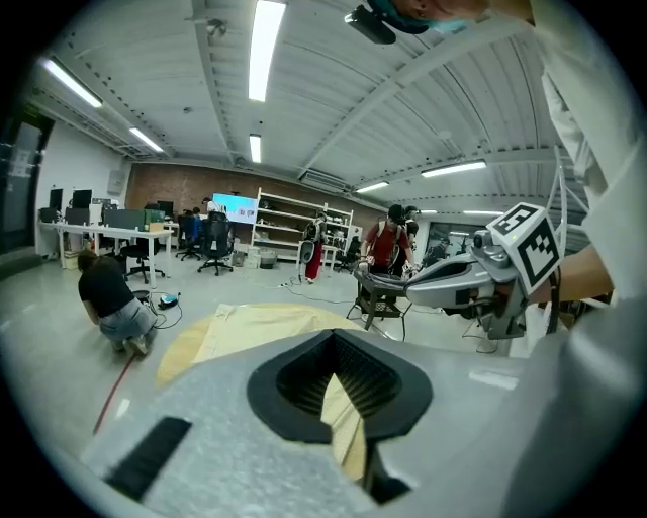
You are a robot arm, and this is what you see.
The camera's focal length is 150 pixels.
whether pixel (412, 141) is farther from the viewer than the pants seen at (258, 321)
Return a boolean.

true

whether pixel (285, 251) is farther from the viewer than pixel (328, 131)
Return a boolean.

true

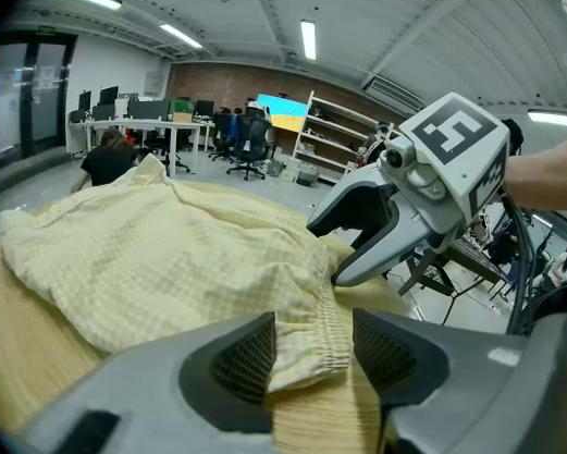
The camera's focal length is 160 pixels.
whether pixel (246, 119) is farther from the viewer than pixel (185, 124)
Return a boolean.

true

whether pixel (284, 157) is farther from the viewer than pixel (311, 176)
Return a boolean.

true

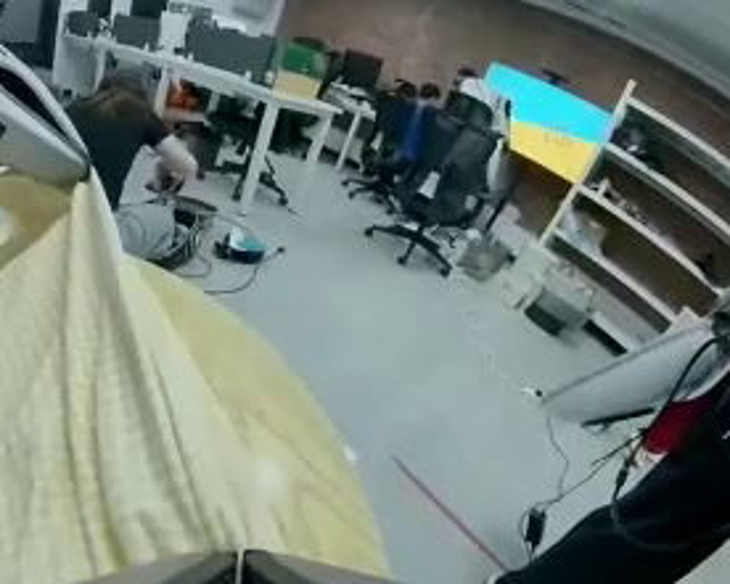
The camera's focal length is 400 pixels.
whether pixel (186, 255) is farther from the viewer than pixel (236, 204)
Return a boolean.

false

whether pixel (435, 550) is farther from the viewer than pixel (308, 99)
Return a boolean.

false

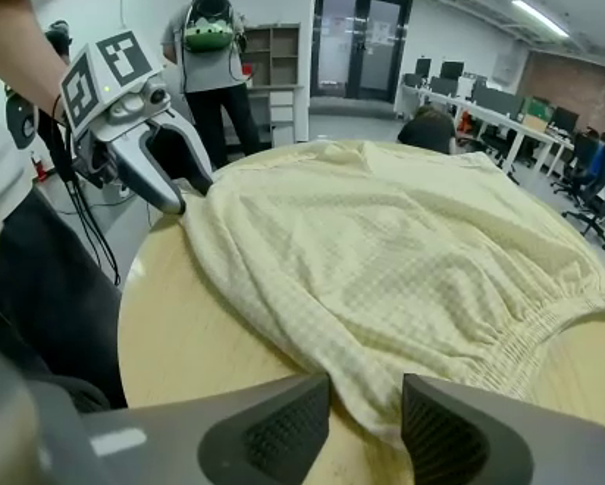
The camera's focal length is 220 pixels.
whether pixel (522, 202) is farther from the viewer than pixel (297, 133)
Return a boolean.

false

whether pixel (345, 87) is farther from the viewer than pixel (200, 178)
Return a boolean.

true

